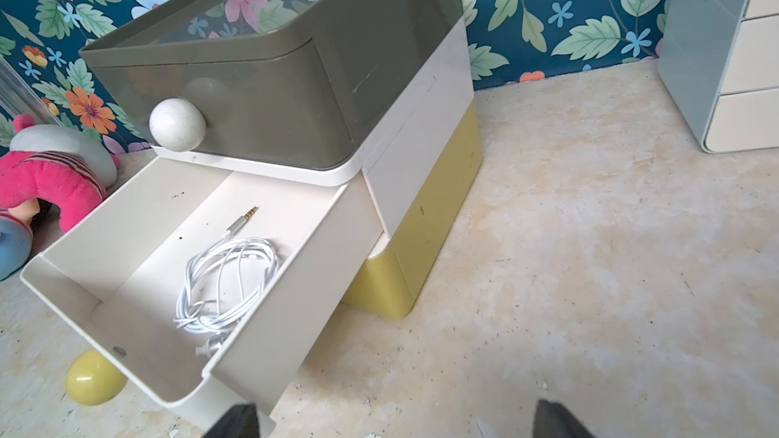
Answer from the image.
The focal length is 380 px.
In the camera image, if the gripper moves a little to the right, is it moving away from or toward the grey top tier located at (294, 43)? Return JSON. Answer: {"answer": "away from"}
To push the grey top tier located at (294, 43) toward the gripper, which side of it should your hand go on, right or left, as seen from the camera? Return JSON. Answer: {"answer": "left"}
